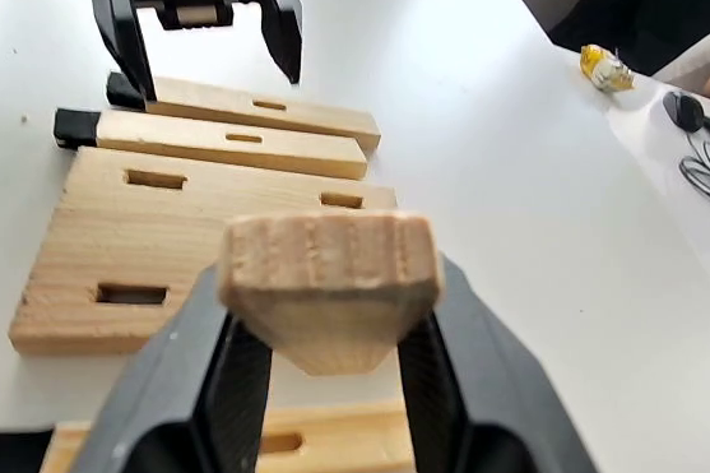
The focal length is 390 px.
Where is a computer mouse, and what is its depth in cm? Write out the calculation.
Location: (682, 107)
Edges: (667, 93), (702, 127)
Apparent span = √((702 - 667)² + (127 - 93)²) = 49 px
Real span ≈ 8.5 cm
Depth = focal length · real span / apparent span = 390 · 8.5 / 49 = 67.7 cm
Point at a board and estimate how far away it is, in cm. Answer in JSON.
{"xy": [139, 218], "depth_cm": 23.6}
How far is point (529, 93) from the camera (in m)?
0.554
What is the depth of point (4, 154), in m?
0.256
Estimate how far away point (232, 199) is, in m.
0.264
